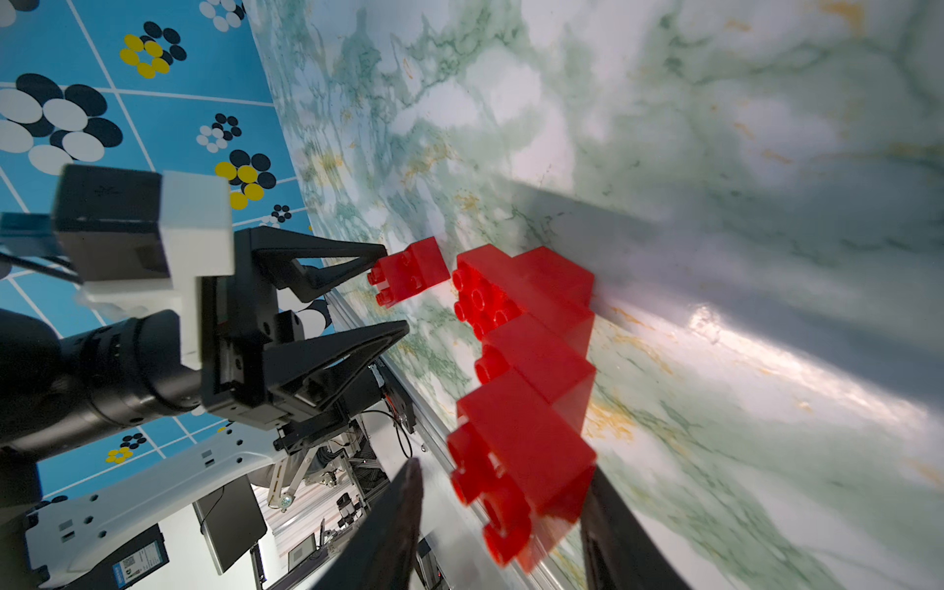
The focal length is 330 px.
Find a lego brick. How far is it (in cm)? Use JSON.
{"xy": [519, 345], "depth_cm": 9.9}
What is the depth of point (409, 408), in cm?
41.4
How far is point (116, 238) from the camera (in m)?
0.112
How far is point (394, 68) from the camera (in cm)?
19.5
